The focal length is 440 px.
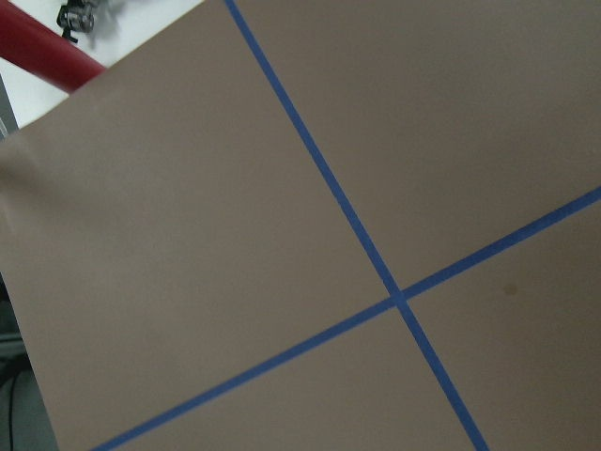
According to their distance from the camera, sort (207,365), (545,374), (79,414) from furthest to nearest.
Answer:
1. (79,414)
2. (207,365)
3. (545,374)

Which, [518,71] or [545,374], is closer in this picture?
[545,374]

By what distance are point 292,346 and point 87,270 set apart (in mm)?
252

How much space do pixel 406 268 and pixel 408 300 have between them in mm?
29

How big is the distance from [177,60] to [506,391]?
471 mm

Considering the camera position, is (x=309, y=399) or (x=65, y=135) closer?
(x=309, y=399)

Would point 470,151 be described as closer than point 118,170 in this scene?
Yes

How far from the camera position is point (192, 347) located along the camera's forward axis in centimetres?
44.6

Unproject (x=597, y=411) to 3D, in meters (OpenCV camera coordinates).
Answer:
(0.236, 0.146, 0.345)

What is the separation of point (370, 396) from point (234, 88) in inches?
13.41

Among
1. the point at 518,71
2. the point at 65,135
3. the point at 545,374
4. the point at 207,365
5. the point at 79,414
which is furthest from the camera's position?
the point at 65,135

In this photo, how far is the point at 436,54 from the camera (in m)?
0.419

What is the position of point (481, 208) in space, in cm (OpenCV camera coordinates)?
(16.1, -1.8, 38.9)

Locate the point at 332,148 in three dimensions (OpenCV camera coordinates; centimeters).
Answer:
(3.2, -7.8, 43.3)

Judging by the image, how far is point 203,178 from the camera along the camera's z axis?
46.8cm

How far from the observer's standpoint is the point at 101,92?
1.705 feet

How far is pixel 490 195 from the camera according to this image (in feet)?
1.275

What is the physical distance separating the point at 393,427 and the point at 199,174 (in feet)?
1.030

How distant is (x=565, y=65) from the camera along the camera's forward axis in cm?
38.6

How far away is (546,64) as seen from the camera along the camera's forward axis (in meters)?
0.391

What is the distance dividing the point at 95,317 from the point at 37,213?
150 mm

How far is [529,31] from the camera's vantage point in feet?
1.308

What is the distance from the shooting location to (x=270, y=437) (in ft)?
1.355
